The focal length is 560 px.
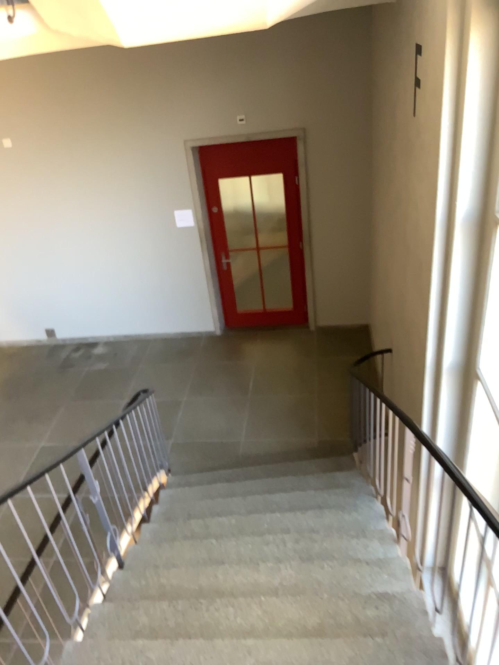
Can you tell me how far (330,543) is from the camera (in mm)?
3195

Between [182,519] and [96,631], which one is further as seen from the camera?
[182,519]

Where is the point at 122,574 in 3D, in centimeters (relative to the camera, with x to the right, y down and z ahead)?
(-69, 135, 304)

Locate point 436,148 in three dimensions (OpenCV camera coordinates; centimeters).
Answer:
(91, -86, 270)

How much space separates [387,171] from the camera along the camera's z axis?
4660mm

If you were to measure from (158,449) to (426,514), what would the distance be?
2.03 meters

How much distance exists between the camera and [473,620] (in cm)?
303

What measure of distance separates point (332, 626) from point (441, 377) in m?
1.52

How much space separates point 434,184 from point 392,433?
67.5 inches

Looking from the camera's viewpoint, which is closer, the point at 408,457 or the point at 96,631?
the point at 96,631

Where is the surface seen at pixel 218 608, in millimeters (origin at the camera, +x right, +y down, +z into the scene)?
(-143, 1346, 2658)

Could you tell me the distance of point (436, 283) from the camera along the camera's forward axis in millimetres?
3062

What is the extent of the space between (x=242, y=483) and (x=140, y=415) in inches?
37.0

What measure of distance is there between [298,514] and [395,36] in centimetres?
335

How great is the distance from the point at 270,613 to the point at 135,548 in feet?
3.59

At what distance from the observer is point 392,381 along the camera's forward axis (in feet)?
13.7

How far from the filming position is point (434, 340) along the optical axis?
3.23 meters

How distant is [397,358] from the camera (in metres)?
3.93

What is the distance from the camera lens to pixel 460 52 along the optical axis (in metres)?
2.42

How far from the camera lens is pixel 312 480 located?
422 cm
